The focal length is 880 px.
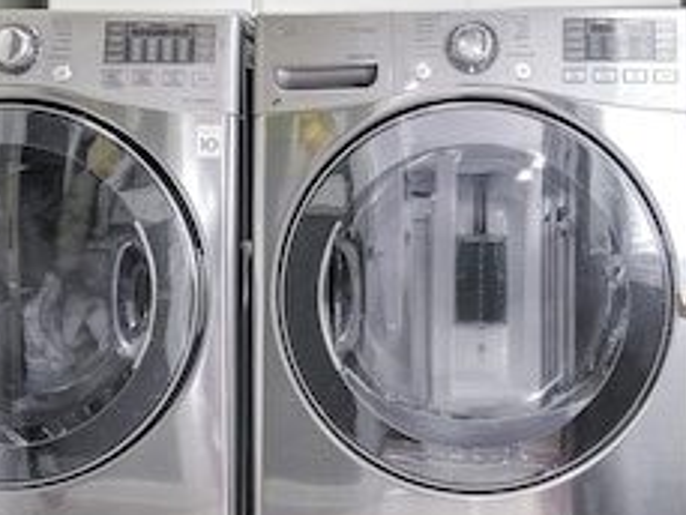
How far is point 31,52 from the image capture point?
1.41 m

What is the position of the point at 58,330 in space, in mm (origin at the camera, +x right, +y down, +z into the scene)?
(-448, 111, 1455)

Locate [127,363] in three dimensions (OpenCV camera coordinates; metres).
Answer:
(-0.33, 0.16, 1.43)

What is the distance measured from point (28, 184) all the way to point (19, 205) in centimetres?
4

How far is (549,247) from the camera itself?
139 centimetres

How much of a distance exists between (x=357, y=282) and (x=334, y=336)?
9 centimetres

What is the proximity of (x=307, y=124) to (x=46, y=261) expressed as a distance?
0.47 m

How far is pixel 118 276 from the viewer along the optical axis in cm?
144

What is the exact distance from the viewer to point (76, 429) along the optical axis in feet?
4.69

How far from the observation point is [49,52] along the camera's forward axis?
1.41 metres

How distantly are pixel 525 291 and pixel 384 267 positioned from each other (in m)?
0.23

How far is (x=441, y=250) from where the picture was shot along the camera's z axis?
1.41 m

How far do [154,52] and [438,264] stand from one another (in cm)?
56

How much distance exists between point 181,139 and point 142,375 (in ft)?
1.22

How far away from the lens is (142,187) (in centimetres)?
141

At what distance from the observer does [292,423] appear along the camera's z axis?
4.68 feet

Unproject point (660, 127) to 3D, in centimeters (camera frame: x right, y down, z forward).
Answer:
(50, -21, 134)

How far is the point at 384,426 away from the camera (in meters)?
1.41
